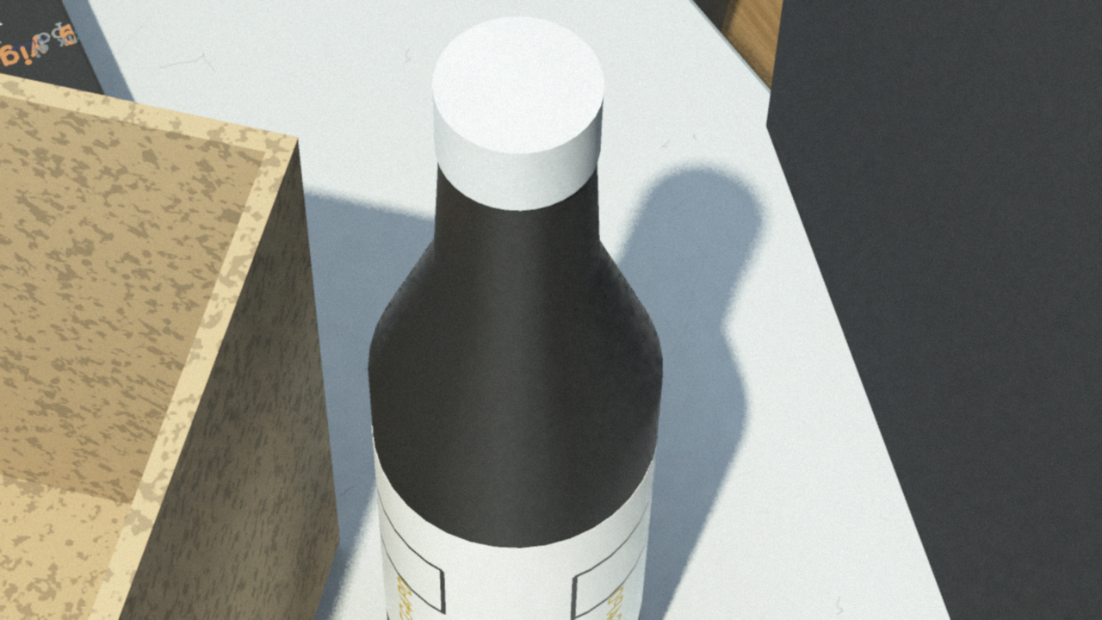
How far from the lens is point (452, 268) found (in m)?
0.507

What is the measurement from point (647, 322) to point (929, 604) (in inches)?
6.52

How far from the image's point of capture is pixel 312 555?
653 mm

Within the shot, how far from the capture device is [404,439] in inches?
21.31

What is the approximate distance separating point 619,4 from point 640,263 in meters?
0.089

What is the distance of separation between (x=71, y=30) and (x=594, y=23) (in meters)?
0.149

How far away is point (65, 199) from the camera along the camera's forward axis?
0.574m

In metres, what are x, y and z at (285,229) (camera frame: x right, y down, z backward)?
(-0.053, -0.016, -0.549)

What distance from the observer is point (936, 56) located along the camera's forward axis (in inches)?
20.15

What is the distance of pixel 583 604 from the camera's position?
1.927 ft

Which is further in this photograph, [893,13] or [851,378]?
[851,378]

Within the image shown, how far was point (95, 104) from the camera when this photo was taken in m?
0.546

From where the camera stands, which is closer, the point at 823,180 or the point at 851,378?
the point at 823,180

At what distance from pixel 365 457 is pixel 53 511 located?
80 millimetres

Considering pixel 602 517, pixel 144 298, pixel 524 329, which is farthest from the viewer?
pixel 144 298

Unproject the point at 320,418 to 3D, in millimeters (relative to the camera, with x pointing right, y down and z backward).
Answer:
(-53, 25, -627)

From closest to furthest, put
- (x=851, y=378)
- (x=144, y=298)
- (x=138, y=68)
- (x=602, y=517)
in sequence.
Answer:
(x=602, y=517), (x=144, y=298), (x=851, y=378), (x=138, y=68)

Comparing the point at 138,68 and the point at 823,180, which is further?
the point at 138,68

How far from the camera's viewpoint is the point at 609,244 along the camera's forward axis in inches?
29.01

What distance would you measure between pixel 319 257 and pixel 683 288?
98 mm

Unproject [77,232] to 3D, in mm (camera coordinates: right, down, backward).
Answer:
(-101, -16, -584)

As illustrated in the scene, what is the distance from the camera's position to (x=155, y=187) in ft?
1.841

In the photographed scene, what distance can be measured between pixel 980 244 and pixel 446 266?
100mm
